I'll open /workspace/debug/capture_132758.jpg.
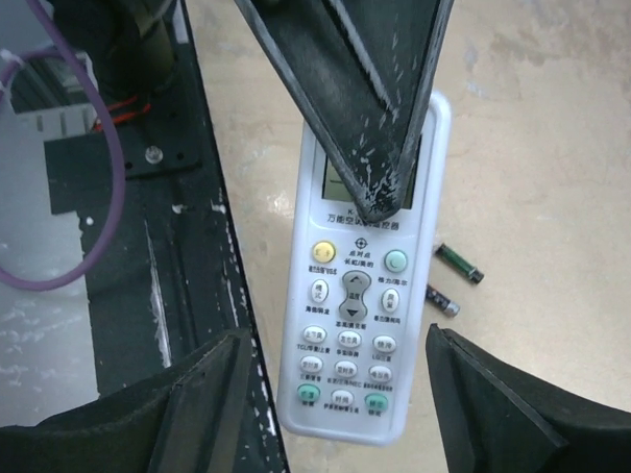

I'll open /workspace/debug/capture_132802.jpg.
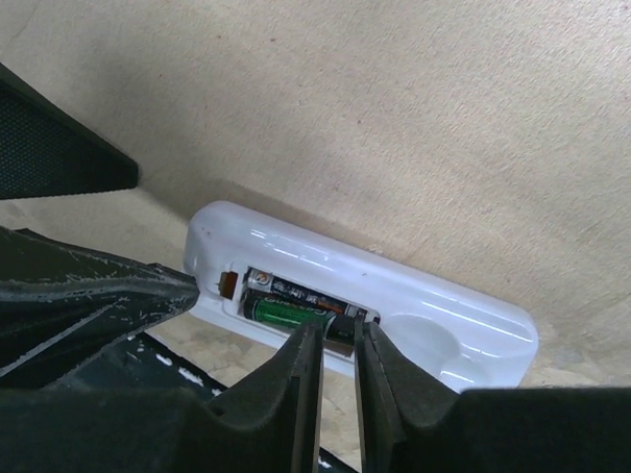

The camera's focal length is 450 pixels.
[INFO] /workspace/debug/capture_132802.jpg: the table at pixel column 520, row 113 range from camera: 14.2 cm
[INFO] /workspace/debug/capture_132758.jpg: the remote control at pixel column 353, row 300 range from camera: 15.5 cm
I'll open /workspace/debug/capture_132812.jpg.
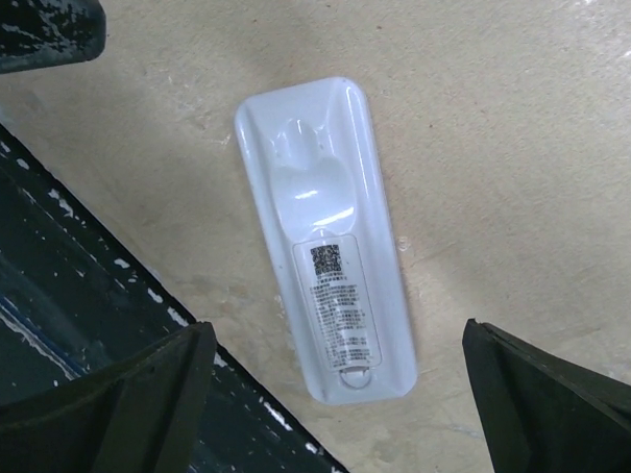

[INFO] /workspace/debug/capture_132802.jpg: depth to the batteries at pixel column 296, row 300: 16.3 cm
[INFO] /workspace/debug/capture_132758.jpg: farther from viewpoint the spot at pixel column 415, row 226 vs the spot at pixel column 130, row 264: the spot at pixel column 130, row 264
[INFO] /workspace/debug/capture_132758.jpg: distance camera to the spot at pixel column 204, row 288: 34.7 cm
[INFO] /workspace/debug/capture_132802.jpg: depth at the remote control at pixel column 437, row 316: 15.1 cm
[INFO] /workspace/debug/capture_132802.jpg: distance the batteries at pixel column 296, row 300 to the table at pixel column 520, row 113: 9.9 cm
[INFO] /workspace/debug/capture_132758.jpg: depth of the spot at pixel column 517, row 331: 35.1 cm
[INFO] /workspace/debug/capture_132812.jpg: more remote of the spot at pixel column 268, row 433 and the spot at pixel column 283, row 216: the spot at pixel column 268, row 433
